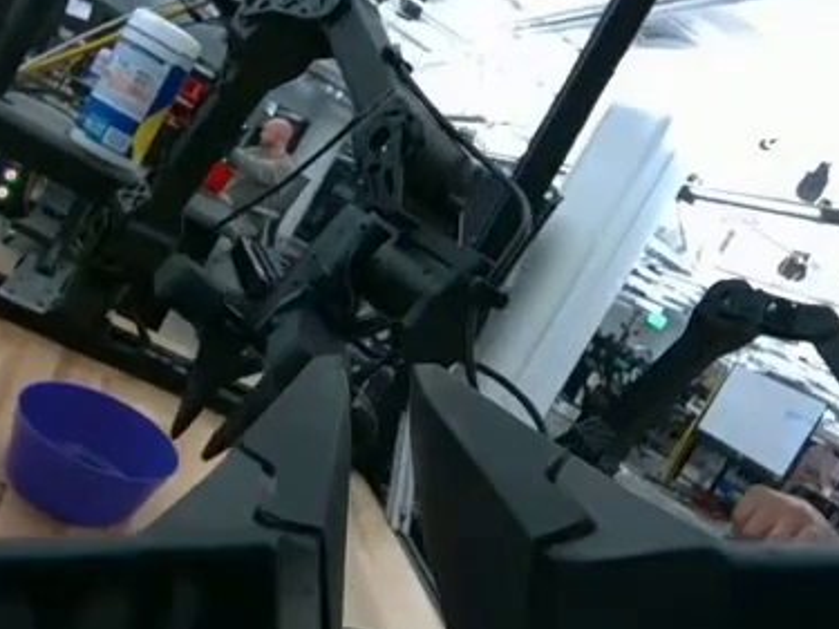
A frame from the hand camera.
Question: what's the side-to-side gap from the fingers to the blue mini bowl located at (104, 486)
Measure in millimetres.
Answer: 161 mm to the left

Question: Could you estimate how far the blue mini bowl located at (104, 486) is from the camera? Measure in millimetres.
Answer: 498 mm

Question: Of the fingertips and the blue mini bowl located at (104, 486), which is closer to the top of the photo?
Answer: the fingertips

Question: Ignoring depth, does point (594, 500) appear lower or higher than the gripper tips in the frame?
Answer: lower

